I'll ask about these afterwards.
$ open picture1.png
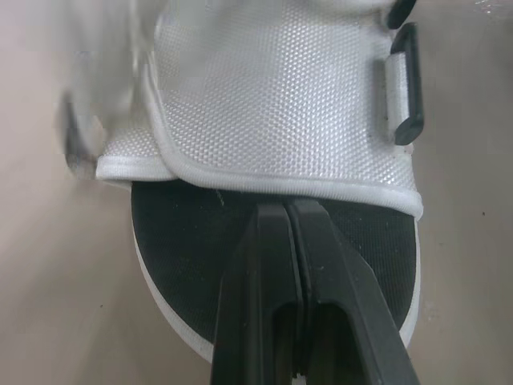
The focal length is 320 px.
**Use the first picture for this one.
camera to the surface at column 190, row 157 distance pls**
3.9 inches

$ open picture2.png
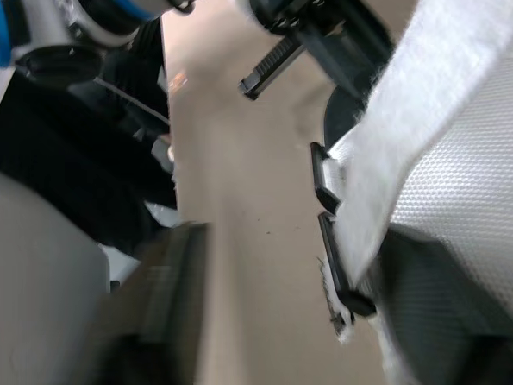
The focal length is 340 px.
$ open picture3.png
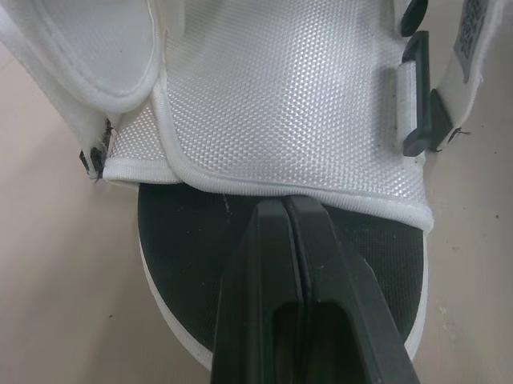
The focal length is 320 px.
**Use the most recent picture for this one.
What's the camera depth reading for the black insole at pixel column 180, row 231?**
4.1 inches

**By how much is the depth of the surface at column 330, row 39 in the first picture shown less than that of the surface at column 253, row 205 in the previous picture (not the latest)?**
3.3 inches

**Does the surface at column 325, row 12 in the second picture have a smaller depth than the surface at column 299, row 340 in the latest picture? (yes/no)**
no

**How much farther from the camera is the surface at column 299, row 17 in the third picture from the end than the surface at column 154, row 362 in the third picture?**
0.9 inches

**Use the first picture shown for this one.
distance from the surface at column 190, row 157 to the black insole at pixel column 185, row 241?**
1.0 inches

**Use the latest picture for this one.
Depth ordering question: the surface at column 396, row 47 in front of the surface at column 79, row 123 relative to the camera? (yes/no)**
no

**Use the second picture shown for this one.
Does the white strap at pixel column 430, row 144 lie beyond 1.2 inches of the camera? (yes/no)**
yes

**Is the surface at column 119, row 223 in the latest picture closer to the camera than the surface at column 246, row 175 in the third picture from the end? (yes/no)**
no

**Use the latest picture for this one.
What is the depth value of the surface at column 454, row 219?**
3.8 inches

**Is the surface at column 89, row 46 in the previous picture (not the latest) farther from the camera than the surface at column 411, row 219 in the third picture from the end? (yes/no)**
yes

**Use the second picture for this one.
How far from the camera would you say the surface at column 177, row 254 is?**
2.9 inches

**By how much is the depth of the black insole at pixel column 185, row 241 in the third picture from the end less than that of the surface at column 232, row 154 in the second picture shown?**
4.8 inches

